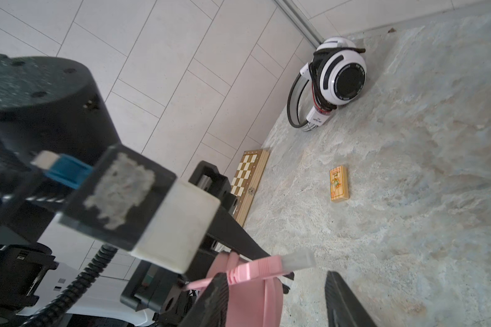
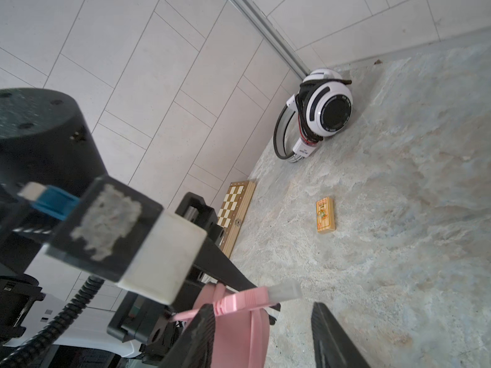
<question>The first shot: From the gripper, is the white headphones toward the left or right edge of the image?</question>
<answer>right</answer>
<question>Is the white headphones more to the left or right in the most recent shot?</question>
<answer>right</answer>
